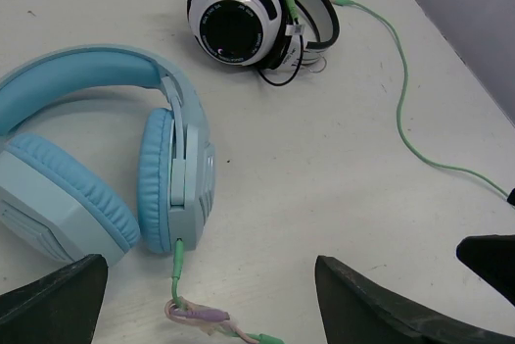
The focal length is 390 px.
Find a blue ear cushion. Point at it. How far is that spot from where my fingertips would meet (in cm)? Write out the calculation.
Where the fingertips would meet: pixel (208, 264), depth ≈ 14.9 cm
Blue ear cushion: pixel (44, 156), depth ≈ 23.3 cm
Forward = object depth - fingertip depth = 23.3 - 14.9 = 8.4 cm
Right of the fingertips ≈ -10.3 cm
Down from the fingertips ≈ -5.6 cm
Total distance = √(forward² + right² + down²) = √(8.4² + (-10.3)² + (-5.6)²) = 14.4 cm
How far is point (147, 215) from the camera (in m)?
0.266
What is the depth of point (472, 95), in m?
0.555
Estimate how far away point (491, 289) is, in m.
0.406
